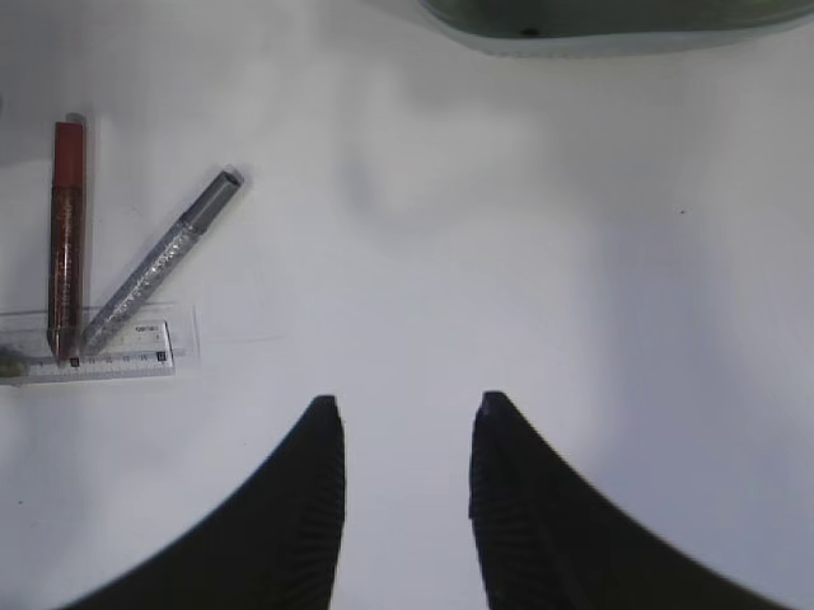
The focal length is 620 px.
Align with the red pen at (69, 139): left or right?
A: left B: right
A
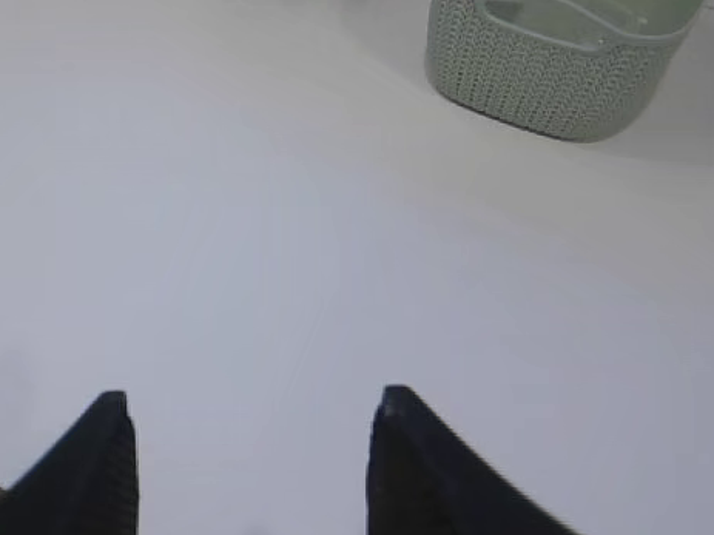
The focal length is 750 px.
Align with the green basket at (566, 10): left or right?
A: left B: right
B
